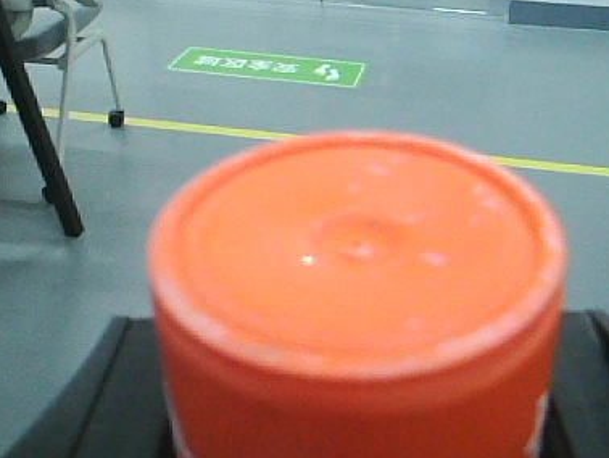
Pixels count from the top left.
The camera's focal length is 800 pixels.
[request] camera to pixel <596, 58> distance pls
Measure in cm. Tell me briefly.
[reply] The image puts pixel <596, 58> at a depth of 330.0 cm.
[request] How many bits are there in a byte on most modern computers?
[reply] Eight bits
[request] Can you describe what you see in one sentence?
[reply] A round orange object fills the foreground, with a grey floor behind it that has a yellow line, a green floor sign and part of a chair.
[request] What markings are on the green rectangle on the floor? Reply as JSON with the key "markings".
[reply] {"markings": "white characters, a pair of white footprints and a thin white border"}
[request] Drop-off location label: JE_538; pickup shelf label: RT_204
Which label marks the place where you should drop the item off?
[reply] JE_538
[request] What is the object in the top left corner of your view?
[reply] It is part of a chair with pale legs and small black casters.
